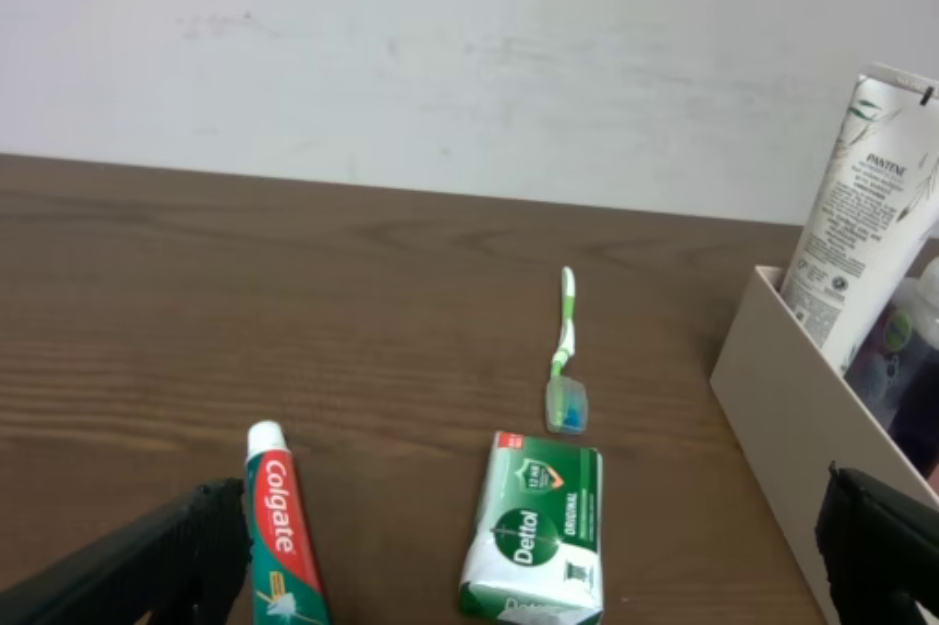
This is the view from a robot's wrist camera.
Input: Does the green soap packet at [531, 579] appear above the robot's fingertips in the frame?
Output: no
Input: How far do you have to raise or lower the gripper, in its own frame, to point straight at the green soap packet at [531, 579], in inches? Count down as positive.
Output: 5.3
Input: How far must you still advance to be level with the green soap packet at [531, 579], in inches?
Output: 3.6
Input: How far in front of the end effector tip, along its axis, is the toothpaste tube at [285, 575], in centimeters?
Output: 9.1
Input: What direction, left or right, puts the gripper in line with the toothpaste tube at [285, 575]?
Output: left
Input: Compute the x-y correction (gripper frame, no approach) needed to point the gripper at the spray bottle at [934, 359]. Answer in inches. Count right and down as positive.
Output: 8.1, 3.5
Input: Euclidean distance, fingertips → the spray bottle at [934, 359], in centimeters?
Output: 28.9
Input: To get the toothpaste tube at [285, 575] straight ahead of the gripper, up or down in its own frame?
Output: down
